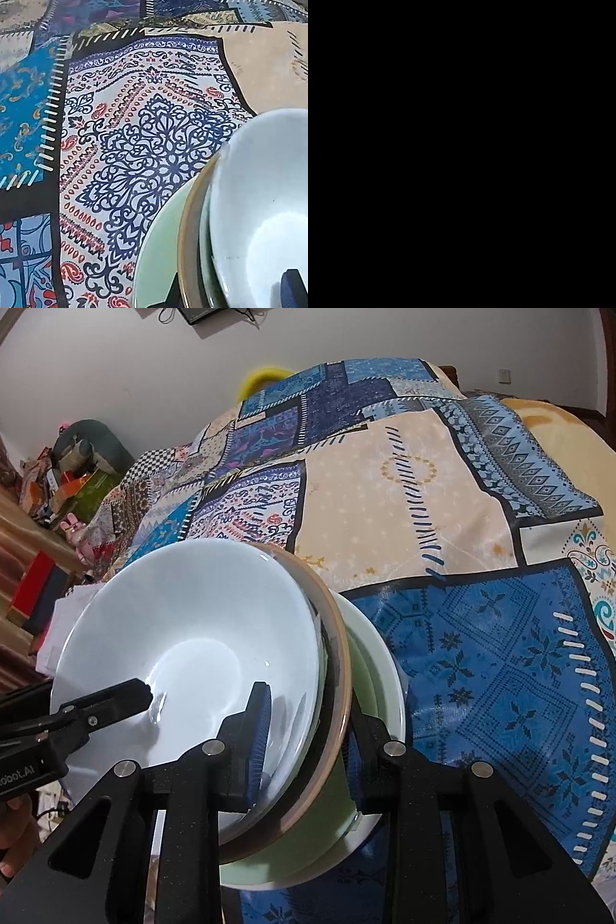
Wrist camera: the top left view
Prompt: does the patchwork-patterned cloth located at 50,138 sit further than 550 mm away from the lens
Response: No

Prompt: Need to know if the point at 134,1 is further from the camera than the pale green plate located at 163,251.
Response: Yes

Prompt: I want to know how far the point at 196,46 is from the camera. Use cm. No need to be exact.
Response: 29 cm

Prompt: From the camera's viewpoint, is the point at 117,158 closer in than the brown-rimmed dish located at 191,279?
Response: No

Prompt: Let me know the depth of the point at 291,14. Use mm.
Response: 451 mm

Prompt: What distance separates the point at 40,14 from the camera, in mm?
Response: 508 mm

